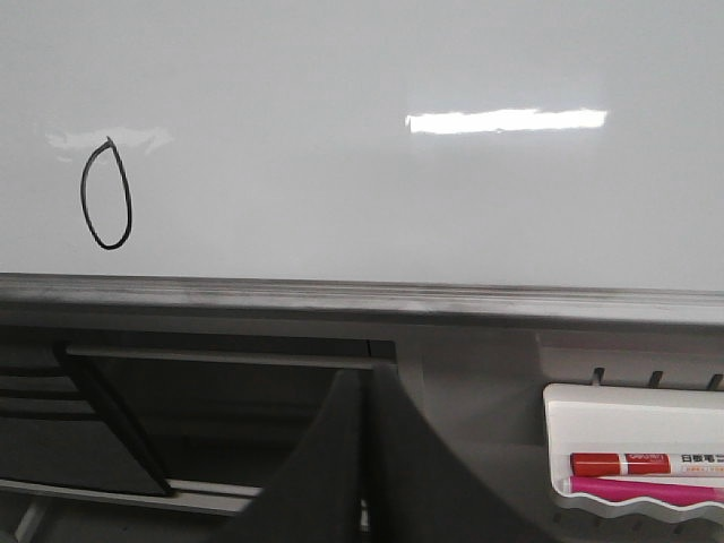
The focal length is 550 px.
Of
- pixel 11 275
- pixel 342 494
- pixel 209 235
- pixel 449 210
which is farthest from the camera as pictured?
pixel 11 275

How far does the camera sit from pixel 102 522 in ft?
3.675

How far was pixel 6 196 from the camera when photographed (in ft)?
1.221

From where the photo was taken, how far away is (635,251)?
0.995 ft

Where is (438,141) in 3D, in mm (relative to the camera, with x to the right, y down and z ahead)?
(40, -65, 308)

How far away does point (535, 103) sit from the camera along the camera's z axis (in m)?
0.294

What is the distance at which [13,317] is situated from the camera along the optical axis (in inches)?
16.99

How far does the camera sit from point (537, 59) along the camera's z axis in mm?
288

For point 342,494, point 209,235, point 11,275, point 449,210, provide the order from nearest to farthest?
point 342,494
point 449,210
point 209,235
point 11,275

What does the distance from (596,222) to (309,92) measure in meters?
0.175

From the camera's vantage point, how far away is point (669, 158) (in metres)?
0.289

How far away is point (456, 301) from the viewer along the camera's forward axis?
324 millimetres

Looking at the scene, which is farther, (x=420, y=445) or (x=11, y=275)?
(x=11, y=275)

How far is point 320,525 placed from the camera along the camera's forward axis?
6.4 cm

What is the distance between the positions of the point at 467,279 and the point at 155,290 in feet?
0.657

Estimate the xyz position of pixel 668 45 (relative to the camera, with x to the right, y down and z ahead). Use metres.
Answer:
(0.149, -0.105, 0.276)

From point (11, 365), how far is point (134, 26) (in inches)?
13.82

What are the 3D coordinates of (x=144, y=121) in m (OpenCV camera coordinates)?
(-0.136, -0.084, 0.341)

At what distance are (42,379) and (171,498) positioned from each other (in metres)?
0.259

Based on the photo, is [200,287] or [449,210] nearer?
[449,210]

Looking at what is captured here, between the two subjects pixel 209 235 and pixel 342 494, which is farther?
pixel 209 235

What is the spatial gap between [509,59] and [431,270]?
12.2 cm

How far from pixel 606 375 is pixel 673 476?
0.251 feet
